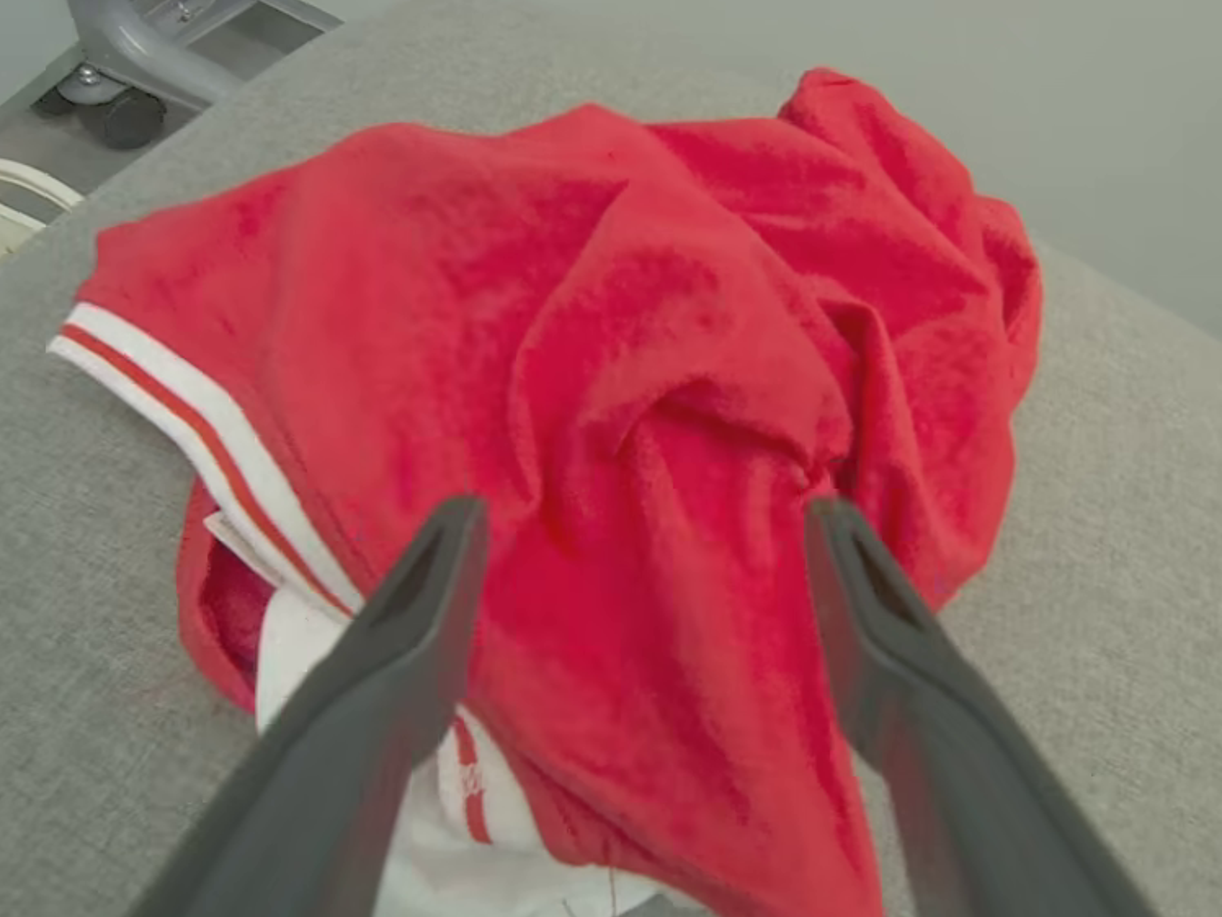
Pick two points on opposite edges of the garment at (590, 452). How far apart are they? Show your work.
Actual size ≈ 21.1 cm
Opposite edges: (76, 309), (980, 562)
Size in pixels = √((980 − 76)² + (562 − 309)²) = 939 px
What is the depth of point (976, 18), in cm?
49.5
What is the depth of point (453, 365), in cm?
15.3
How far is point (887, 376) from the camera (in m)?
0.166
